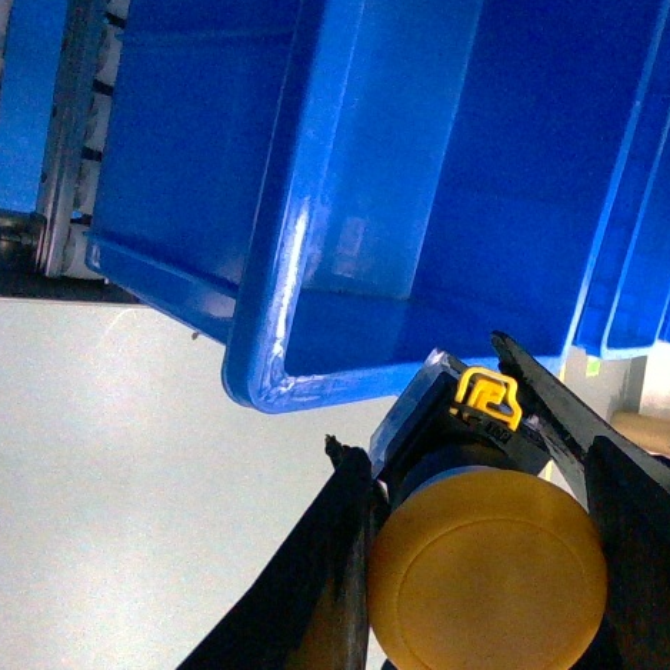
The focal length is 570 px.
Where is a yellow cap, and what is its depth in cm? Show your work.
Position in the image: (487, 569)
Endpoints: (369, 569), (604, 569)
Span in the image = 604 - 369 = 235 px
Real span ~ 3.4 cm
Distance from the camera = focal length * real span / span in the image = 570 * 3.4 / 235 = 8.2 cm
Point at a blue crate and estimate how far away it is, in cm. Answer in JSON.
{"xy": [360, 177], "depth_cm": 47.4}
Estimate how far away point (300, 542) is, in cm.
7.3
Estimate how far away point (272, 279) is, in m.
0.20
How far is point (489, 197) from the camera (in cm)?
53.9
